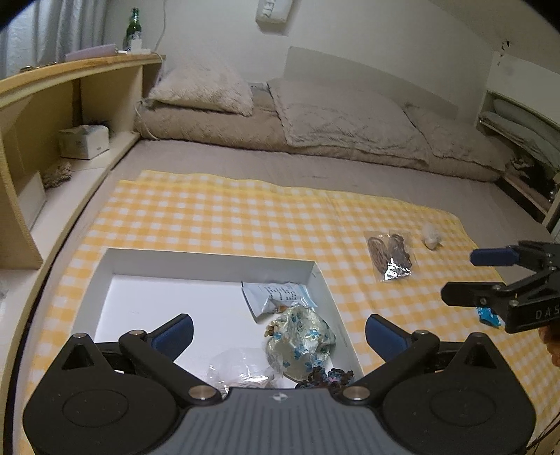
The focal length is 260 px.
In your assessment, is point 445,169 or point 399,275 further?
point 445,169

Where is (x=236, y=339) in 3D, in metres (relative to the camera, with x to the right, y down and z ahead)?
(-0.056, 0.106, 0.314)

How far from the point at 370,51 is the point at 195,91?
0.918m

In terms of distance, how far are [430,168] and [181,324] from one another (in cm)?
127.9

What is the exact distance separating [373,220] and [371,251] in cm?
13.6

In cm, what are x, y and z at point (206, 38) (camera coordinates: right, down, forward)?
(-32.8, -96.3, 82.3)

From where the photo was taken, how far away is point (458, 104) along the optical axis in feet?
3.903

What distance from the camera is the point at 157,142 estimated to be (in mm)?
746

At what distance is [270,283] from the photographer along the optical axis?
402 mm

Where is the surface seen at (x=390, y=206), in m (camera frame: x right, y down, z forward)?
(0.317, -0.141, 0.696)

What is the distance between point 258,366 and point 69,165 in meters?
0.626

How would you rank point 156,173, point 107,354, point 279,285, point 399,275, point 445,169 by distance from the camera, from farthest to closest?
1. point 445,169
2. point 156,173
3. point 399,275
4. point 279,285
5. point 107,354

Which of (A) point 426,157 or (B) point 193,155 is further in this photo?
(A) point 426,157

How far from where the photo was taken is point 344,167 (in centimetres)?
86.9

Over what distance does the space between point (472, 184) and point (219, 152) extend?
125.5 centimetres

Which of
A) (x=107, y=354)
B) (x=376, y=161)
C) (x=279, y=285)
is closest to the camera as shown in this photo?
(x=107, y=354)

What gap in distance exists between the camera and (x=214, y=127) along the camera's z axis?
78.2 centimetres

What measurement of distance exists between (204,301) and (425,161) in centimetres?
113.8

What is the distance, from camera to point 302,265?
1.303 ft

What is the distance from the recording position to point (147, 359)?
2.84 inches

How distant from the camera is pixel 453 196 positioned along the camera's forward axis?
0.897 metres

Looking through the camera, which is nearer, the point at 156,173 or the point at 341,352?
the point at 341,352

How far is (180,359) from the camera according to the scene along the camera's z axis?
272 mm
